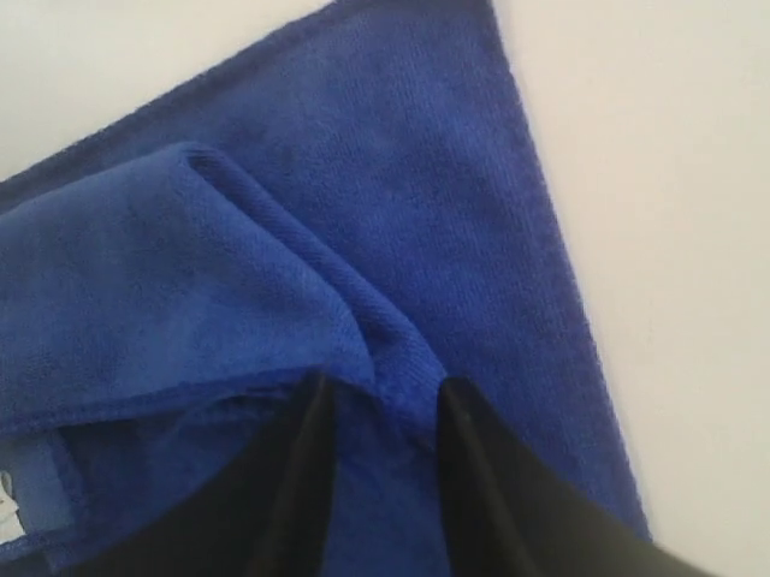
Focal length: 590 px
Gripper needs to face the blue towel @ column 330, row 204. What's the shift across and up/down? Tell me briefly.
You'd go 0.5in to the left and 1.3in up.
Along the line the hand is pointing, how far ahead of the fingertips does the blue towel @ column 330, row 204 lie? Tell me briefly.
1.8in forward.
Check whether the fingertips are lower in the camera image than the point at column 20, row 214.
Yes.
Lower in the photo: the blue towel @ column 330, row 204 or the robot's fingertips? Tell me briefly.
The robot's fingertips are lower in the photo.
